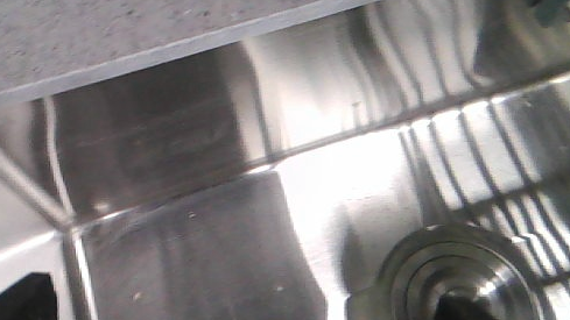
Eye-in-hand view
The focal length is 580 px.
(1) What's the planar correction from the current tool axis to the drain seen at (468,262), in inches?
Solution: right 8.6in and down 7.8in
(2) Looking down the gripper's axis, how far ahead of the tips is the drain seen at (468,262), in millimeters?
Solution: 316mm
